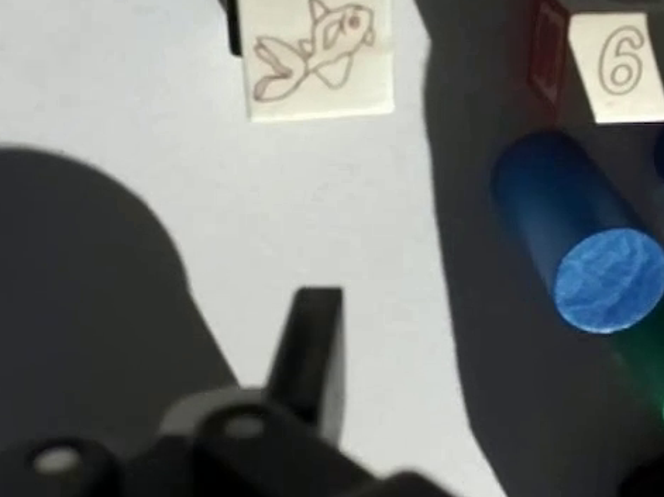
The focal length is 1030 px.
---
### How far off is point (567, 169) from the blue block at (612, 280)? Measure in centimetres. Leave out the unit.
3.7

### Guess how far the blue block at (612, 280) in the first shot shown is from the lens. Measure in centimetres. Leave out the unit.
24.1

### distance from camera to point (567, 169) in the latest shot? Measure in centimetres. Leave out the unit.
26.3

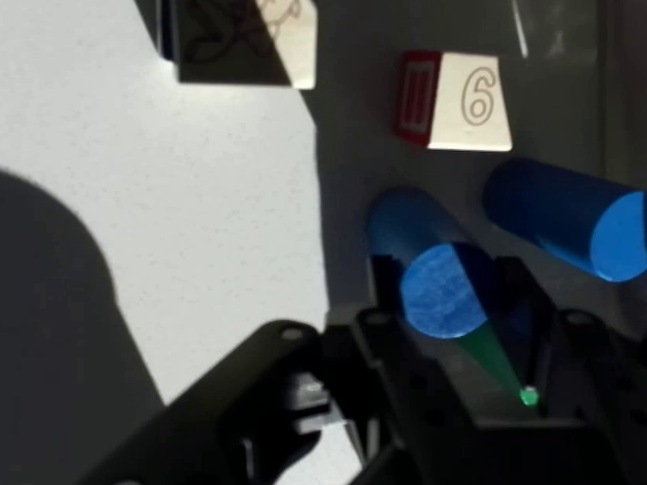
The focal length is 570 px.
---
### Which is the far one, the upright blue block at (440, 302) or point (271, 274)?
point (271, 274)

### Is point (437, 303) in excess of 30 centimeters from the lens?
No

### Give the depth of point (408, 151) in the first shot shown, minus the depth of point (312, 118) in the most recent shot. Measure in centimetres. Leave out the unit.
9.0

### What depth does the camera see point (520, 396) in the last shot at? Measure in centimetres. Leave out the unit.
18.0

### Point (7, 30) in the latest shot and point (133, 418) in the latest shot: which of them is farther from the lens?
point (133, 418) in the latest shot

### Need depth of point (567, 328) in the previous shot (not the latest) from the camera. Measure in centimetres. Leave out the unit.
31.9

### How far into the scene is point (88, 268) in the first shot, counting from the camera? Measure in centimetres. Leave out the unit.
29.1

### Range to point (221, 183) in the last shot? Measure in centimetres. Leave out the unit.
19.2

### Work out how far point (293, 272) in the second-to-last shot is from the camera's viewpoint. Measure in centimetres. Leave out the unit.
29.9

